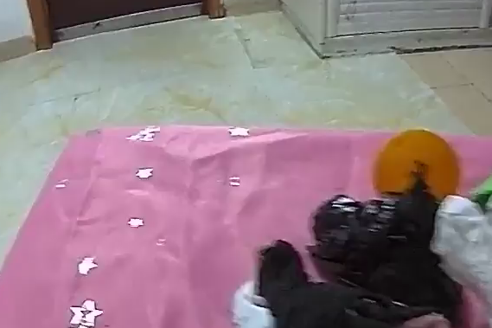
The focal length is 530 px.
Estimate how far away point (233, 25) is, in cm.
224.4
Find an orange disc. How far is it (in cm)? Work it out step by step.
Pixel: (412, 153)
Endpoints: (376, 159), (459, 166)
Size in pixels = √((459 - 376)² + (166 - 159)²) = 83 px
True size ≈ 3.8 cm
Depth = focal length · true size / size in pixels = 530 · 3.8 / 83 = 24.3 cm
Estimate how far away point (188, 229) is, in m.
0.24
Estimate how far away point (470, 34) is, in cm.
205.4
